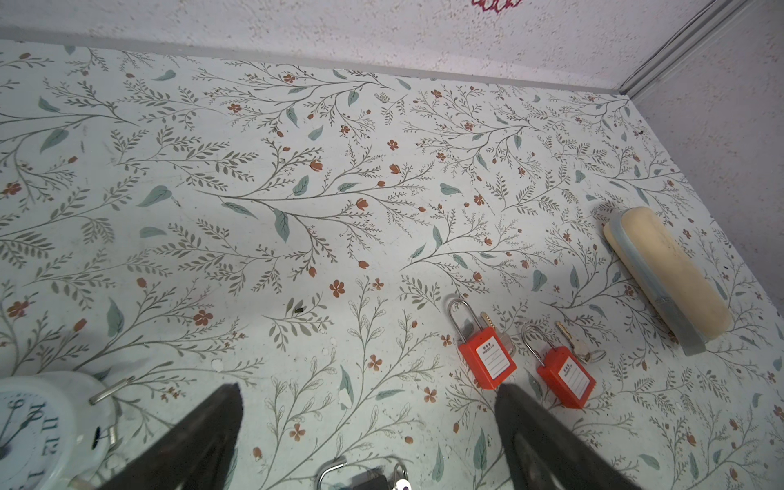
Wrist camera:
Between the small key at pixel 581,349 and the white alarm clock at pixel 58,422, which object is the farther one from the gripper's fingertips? The small key
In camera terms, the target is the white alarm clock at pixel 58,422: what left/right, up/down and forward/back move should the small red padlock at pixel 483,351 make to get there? Left by 31.8 cm, down by 0.4 cm and back by 10.6 cm
